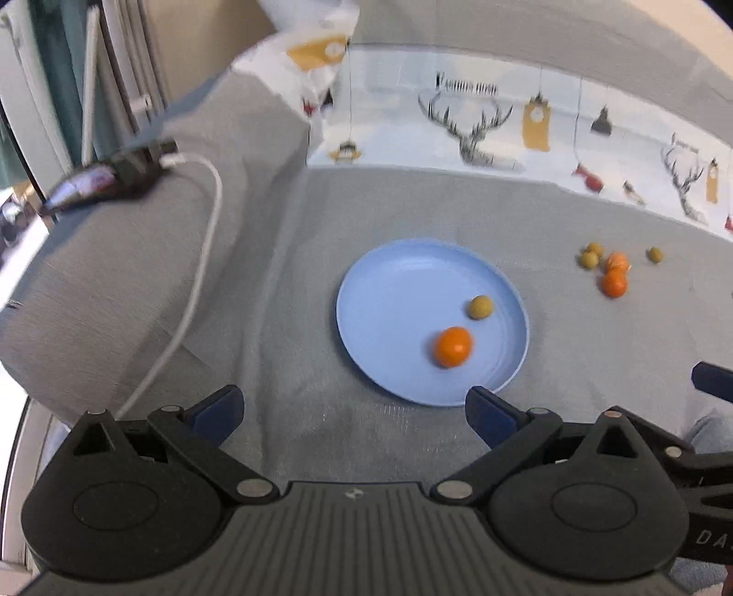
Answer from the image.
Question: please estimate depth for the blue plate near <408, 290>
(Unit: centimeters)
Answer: 35.4 centimeters.

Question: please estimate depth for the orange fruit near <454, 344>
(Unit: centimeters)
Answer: 29.5 centimeters.

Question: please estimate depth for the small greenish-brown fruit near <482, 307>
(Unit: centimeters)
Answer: 32.9 centimeters.

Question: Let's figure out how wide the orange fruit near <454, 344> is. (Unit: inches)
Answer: 1.3 inches.

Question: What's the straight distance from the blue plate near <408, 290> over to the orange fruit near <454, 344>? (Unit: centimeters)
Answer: 8.4 centimeters.

